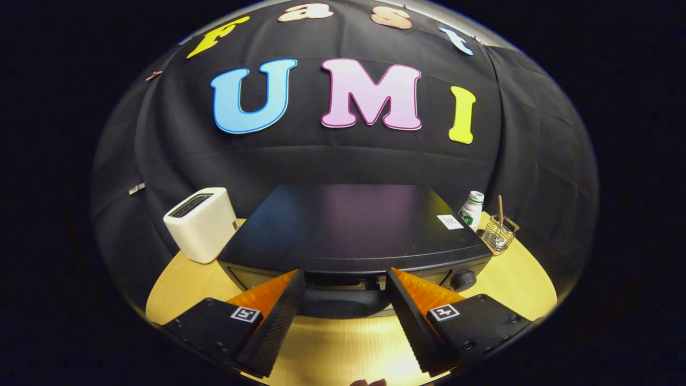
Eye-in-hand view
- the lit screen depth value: Not in frame
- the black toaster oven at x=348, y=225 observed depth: 21.3 cm
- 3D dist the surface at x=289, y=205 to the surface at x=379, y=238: 14.9 cm
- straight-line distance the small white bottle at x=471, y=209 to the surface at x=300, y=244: 37.3 cm
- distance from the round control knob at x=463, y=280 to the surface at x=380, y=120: 58.3 cm
